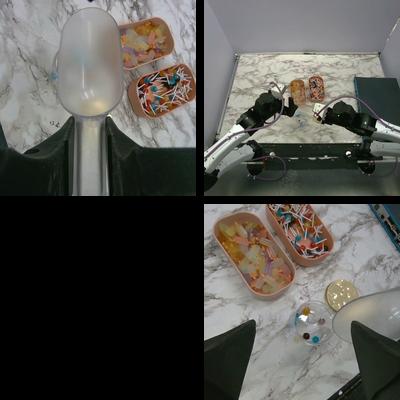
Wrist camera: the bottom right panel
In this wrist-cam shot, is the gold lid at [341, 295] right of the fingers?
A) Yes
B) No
A) Yes
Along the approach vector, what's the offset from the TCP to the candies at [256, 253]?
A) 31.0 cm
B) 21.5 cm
B) 21.5 cm
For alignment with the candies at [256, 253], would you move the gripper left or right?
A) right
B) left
B) left
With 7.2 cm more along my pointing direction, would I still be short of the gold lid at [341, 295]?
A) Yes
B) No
A) Yes
